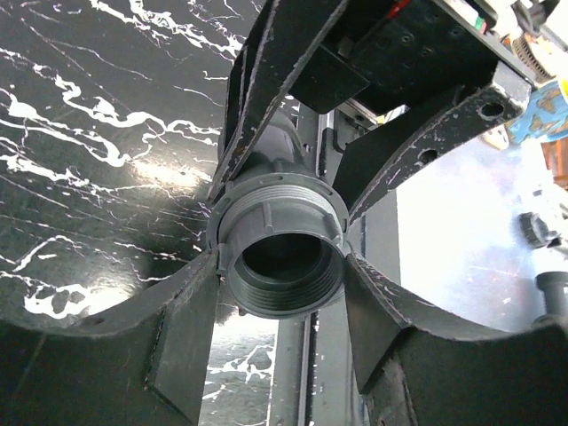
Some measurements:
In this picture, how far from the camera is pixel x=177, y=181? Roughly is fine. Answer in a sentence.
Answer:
Pixel x=177, y=181 has a depth from the camera of 326 millimeters.
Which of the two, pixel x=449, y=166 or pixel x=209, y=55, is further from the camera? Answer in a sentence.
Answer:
Seen from the camera, of pixel x=449, y=166 and pixel x=209, y=55 the further one is pixel x=449, y=166.
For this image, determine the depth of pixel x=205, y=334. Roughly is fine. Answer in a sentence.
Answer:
In camera coordinates, pixel x=205, y=334 has a depth of 121 millimeters.
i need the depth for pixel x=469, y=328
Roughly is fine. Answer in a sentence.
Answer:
The depth of pixel x=469, y=328 is 71 millimeters.
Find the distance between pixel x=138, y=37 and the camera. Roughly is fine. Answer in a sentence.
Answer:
The camera sees pixel x=138, y=37 at a depth of 356 millimeters.
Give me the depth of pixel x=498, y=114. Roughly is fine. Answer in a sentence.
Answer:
Pixel x=498, y=114 sits 135 millimeters from the camera.
